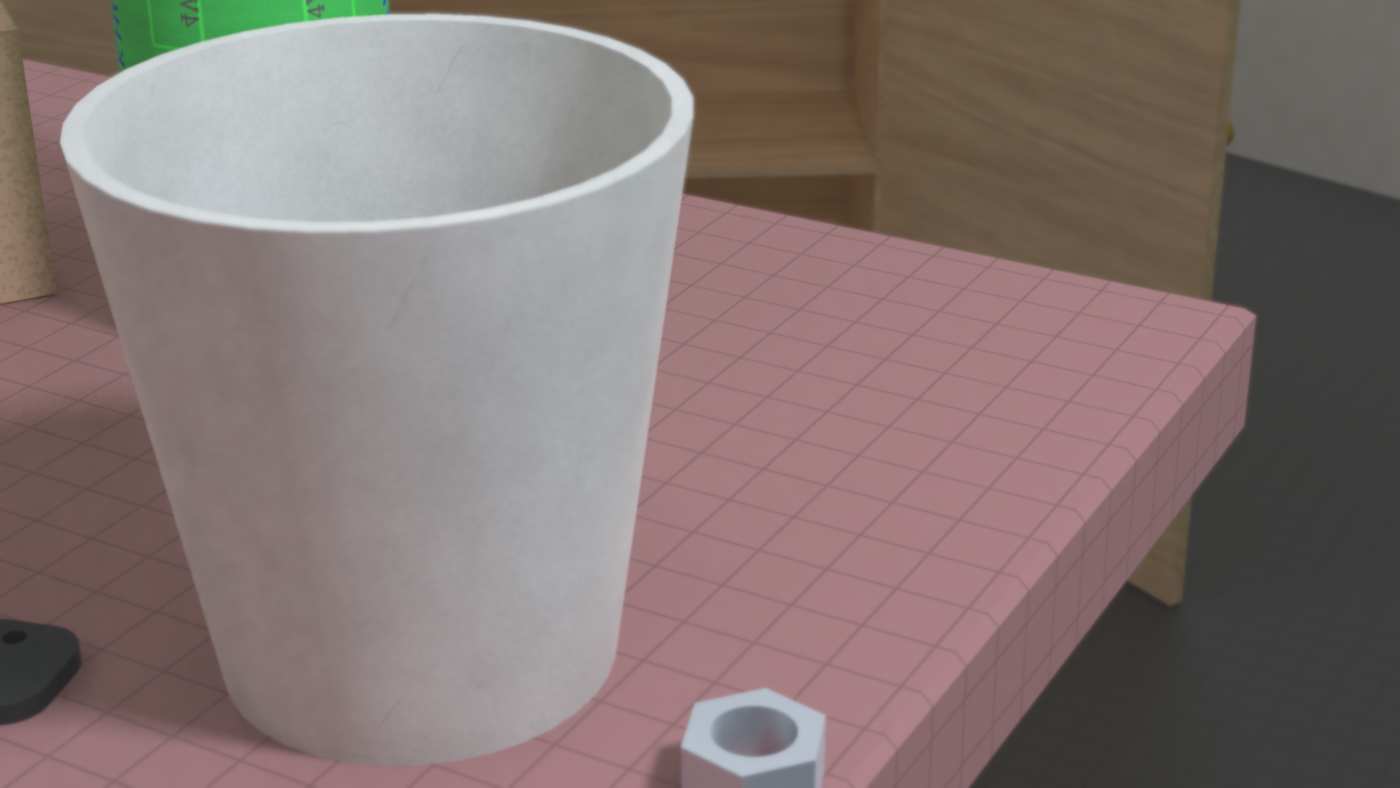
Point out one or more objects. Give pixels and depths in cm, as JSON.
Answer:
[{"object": "cup", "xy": [395, 366], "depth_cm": 30.6}]

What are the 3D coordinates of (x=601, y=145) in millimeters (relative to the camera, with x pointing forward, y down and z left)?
(362, -38, 15)

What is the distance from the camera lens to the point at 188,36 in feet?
1.428

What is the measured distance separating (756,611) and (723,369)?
0.090m

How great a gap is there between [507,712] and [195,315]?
79mm

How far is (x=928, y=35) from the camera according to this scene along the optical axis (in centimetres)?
207.6

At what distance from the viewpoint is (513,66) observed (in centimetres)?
36.9

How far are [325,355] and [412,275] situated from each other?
0.017 meters

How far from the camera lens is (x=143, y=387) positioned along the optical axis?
1.079 feet

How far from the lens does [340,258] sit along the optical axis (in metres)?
0.296

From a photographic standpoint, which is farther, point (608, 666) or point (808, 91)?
point (808, 91)

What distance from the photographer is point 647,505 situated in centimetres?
41.5

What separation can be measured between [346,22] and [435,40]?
0.56 inches

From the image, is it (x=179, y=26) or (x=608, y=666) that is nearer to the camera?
(x=608, y=666)

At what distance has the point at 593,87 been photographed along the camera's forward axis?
36.1 cm

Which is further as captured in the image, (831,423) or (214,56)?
(831,423)

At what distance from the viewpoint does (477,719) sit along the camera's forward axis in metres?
0.344

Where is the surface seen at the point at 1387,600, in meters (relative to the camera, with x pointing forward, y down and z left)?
(2.032, 0.179, -0.597)
